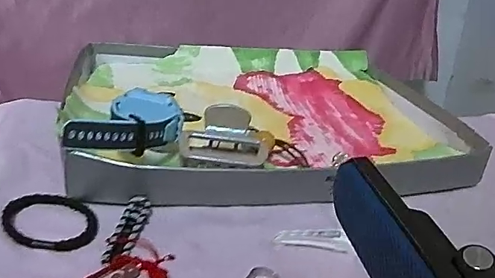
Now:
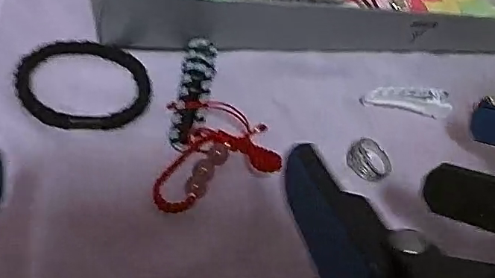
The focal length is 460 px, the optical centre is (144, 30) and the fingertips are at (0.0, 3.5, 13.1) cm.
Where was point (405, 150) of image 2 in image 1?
[305, 276]
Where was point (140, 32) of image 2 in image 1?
[97, 191]
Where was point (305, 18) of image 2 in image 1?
[222, 180]
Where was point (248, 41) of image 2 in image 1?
[182, 199]
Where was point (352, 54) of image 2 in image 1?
[275, 207]
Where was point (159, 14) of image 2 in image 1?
[106, 178]
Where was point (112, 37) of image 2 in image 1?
[76, 194]
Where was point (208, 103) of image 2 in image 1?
[136, 240]
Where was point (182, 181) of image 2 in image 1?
out of view
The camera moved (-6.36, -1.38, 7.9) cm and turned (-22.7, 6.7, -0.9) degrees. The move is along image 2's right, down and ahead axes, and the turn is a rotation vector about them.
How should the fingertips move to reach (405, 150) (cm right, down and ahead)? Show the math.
Same point in image 1: (305, 276)
Lens distortion: too large to triangulate
Depth ≈ 18.6 cm
Right of the camera ≈ 12.3 cm
Down from the camera ≈ 5.6 cm
Offset = (right, down, depth) - fingertips = (12.3, 5.6, 18.6) - (0.0, 3.5, 13.1) = (12.3, 2.1, 5.5) cm
Between the fingers? no
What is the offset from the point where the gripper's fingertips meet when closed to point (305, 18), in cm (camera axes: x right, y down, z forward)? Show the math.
Same point in image 1: (222, 180)
Lens distortion: small
With the camera's turn undone = (222, 180) rotated by (22.7, -6.7, 0.9) degrees = (164, -7)
Disparity in x = 164 - 305 = -141 px
Pixels from centre = 164 - 144 = 20 px
Depth = (focal length · move right - pixels from centre · move ahead) / disparity = (460 · (-6.36) - 20 · 7.9) / (-141) = (-2925.6 - 158) / (-141) = -3083.6 / (-141) = 21.9 cm
Right of the camera ≈ 8.0 cm
Down from the camera ≈ -0.6 cm
Offset = (right, down, depth) - fingertips = (8.0, -0.6, 21.9) - (0.0, 3.5, 13.1) = (8.0, -4.1, 8.8) cm
Between the fingers? no
